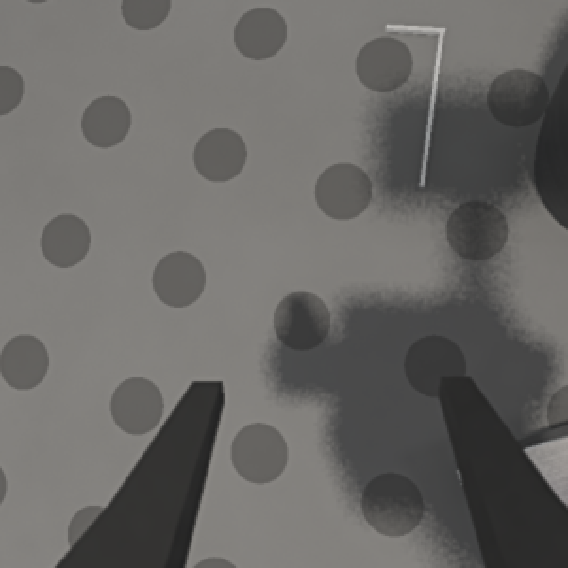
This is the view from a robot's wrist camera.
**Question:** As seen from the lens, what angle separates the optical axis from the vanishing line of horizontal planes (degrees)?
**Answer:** approx. 77°

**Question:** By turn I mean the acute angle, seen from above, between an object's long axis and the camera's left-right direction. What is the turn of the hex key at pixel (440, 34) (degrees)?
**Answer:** approx. 82°

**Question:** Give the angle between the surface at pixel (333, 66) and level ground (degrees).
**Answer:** approx. 0°

